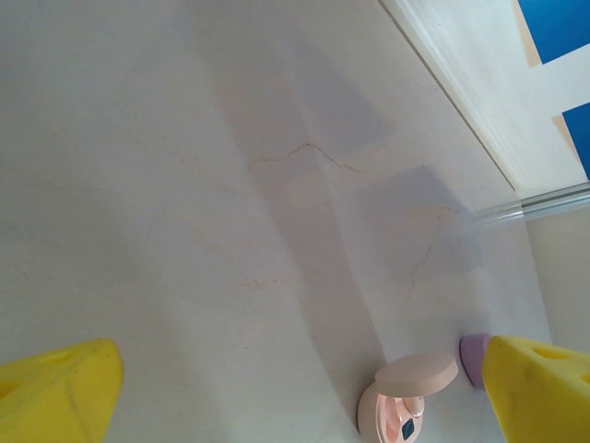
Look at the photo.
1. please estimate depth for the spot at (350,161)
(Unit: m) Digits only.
0.294
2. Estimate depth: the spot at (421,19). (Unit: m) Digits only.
0.493
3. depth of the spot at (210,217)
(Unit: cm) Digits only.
17.7
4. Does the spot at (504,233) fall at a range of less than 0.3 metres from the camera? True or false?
False
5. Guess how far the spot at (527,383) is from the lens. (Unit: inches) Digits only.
3.0
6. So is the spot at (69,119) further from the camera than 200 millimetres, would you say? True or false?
False
